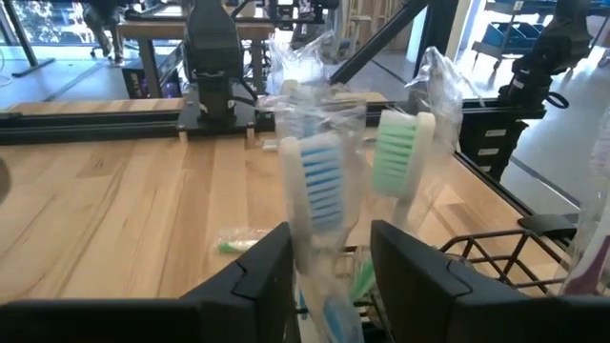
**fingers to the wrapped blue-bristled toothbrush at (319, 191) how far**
Roughly 1.7 cm.

